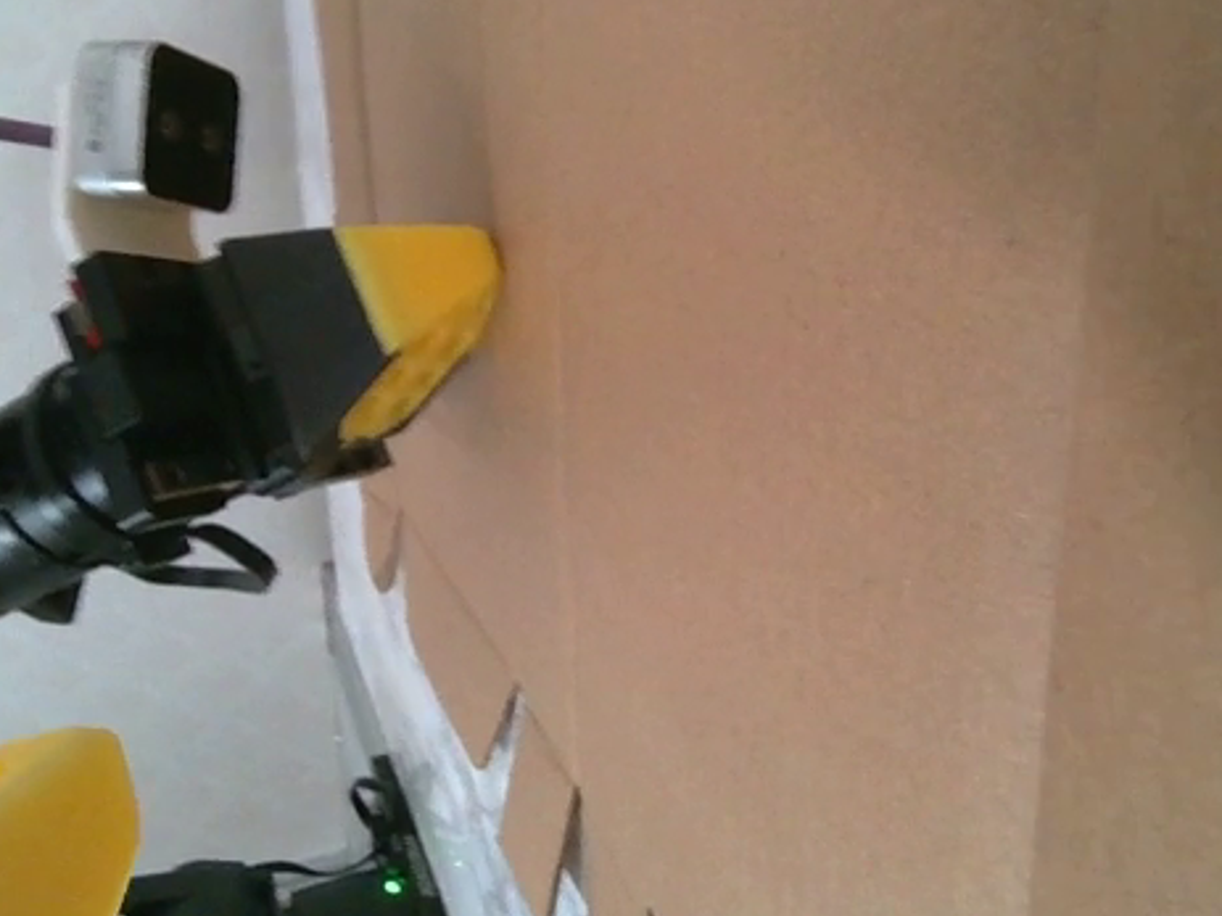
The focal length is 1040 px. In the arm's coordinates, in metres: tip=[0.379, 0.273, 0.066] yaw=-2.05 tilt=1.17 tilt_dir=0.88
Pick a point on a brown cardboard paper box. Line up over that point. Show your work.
Brown cardboard paper box: at (925, 487)
Going straight down, the gripper lands at: (1051, 669)
Gap right in the image ~ -0.022 m
Gap up in the image ~ 0.014 m
Image right, in the arm's axes = (cos(yaw), sin(yaw)) = (cos(-2.05), sin(-2.05)) = (-0.461, -0.887)
Image up, in the arm's axes = (-sin(yaw), cos(yaw)) = (0.887, -0.461)
Move = gap right * image right + gap up * image up = -0.022 * (-0.461, -0.887) + 0.014 * (0.887, -0.461) = (0.023, 0.013) m
Goal = tip + move = (0.379, 0.273) + (0.023, 0.013) = (0.402, 0.286) m
Distance to move = sqrt(0.023**2 + 0.013**2) = 0.026 m
Already lined up (within 0.02 m)? 0.026 >= 0.02, so no
